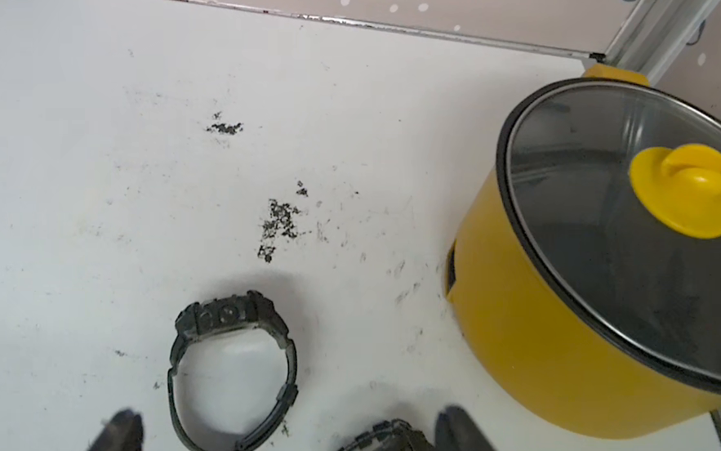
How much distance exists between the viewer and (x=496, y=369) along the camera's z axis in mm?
363

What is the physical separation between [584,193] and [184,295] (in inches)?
9.46

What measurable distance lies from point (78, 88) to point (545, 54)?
17.34 inches

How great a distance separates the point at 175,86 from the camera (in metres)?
0.436

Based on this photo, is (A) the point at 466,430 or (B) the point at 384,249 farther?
(B) the point at 384,249

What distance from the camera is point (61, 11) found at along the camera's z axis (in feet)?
1.480

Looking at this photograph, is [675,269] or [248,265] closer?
[675,269]

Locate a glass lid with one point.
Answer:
[638, 264]

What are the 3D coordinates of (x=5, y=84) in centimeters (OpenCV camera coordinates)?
(-28.7, -10.4, 39.9)

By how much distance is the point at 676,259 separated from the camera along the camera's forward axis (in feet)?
0.939

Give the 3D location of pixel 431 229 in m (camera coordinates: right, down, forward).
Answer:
(0.050, -0.001, 0.421)

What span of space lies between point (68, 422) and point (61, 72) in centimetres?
25.9

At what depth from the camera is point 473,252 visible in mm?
346

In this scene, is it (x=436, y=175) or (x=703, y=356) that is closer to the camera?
(x=703, y=356)

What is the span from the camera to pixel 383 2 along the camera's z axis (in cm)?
53.9

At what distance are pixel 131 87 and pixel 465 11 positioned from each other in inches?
13.28

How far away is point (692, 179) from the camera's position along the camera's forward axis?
28.2cm

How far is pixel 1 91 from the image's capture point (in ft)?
1.301
